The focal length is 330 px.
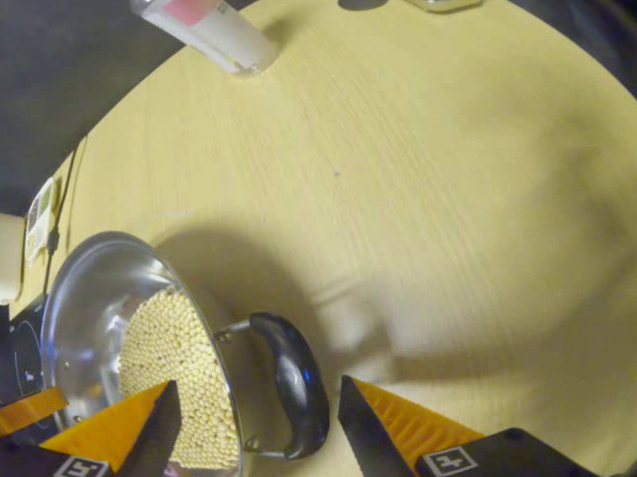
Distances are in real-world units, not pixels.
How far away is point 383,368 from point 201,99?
340 millimetres

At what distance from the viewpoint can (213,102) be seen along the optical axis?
29.4 cm

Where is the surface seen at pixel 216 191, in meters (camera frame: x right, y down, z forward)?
(-0.087, -0.047, 0.261)

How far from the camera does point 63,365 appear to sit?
0.23m

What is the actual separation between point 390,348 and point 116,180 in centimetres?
39.1

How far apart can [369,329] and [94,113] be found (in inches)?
21.96

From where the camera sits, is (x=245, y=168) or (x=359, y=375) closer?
(x=359, y=375)

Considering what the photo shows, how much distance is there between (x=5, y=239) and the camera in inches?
18.30

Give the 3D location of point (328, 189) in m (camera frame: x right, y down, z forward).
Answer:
(0.008, -0.038, 0.216)

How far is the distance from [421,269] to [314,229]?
7.8cm

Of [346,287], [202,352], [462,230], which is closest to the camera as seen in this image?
[462,230]

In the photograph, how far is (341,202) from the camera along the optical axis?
210mm

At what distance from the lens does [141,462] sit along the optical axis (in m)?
0.07

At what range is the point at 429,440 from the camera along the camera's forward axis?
0.274ft

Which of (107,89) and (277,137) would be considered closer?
(277,137)

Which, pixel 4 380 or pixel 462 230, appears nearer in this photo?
pixel 462 230

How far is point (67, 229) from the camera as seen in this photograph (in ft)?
1.32

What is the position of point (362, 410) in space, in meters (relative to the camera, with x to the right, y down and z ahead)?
(0.023, 0.083, 0.118)

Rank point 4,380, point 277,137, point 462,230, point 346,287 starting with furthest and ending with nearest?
point 4,380, point 277,137, point 346,287, point 462,230

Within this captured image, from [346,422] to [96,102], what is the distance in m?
0.58

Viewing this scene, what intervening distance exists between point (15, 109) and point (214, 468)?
0.63 metres

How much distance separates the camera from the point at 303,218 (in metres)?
0.22

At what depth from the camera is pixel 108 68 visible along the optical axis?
33.3 cm
